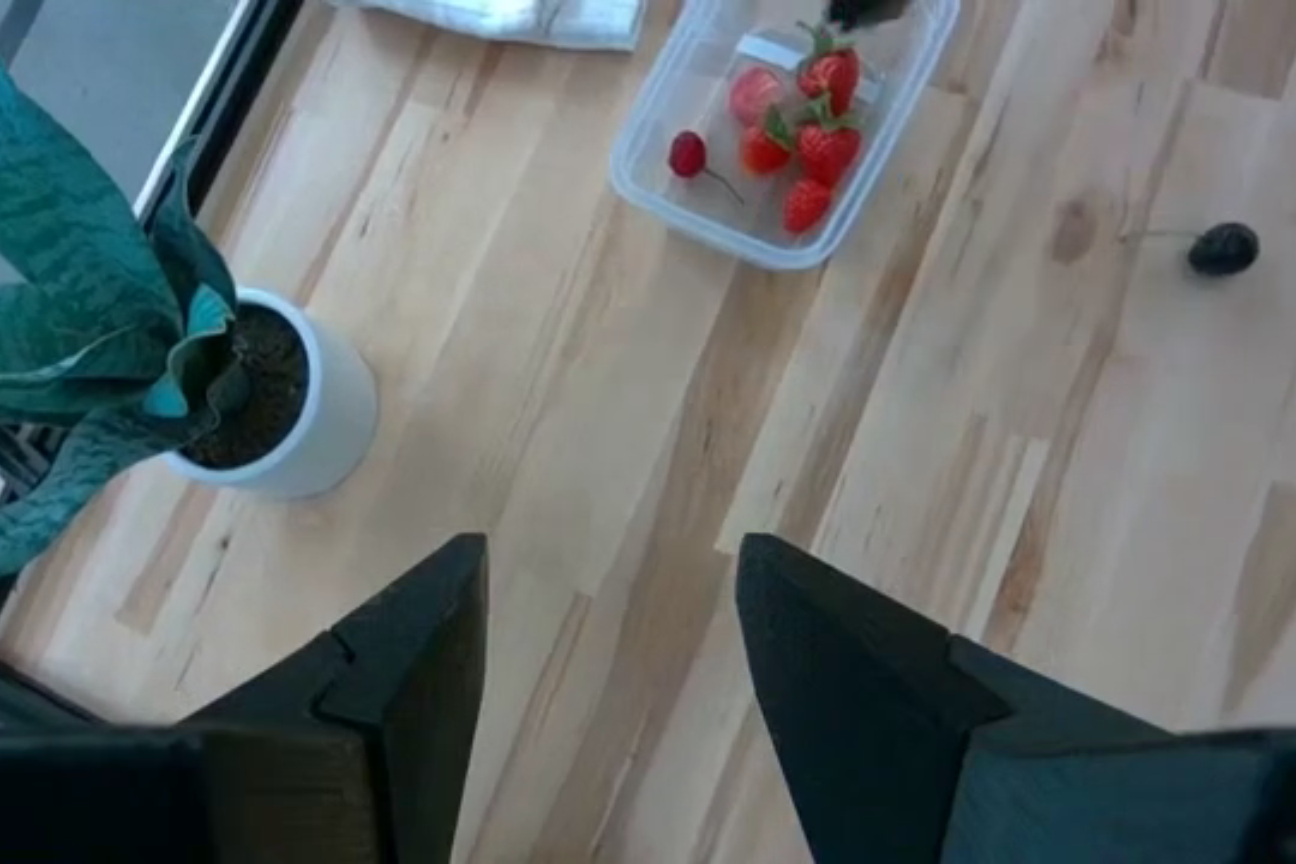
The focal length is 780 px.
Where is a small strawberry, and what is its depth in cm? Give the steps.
Location: (769, 140)
Endpoints: (745, 169), (789, 125)
Size in pixels = √((789 - 745)² + (169 - 125)²) = 62 px
Physical size ≈ 3.3 cm
Distance = focal length × physical size / size in pixels = 780 × 3.3 / 62 = 41.5 cm
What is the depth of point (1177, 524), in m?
0.368
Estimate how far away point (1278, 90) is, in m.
0.396
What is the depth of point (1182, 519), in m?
0.368
